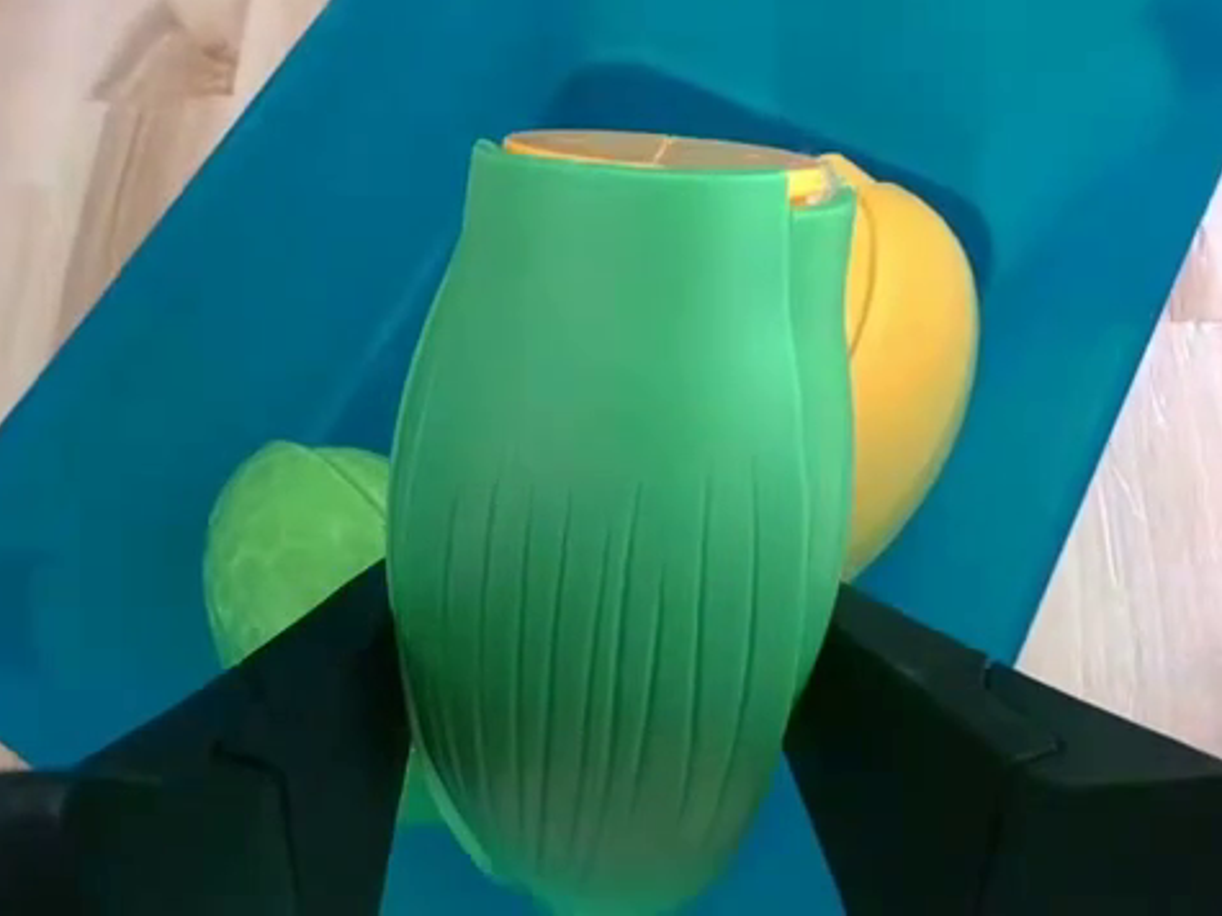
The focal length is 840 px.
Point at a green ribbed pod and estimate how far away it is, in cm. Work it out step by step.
Location: (621, 469)
Edges: (390, 515), (840, 559)
Span in the image = √((840 - 390)² + (559 - 515)²) = 452 px
Real span ≈ 4.2 cm
Distance from the camera = focal length · real span / span in the image = 840 · 4.2 / 452 = 7.8 cm
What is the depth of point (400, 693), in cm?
8.7
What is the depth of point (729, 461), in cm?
7.1
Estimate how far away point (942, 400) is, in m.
0.14
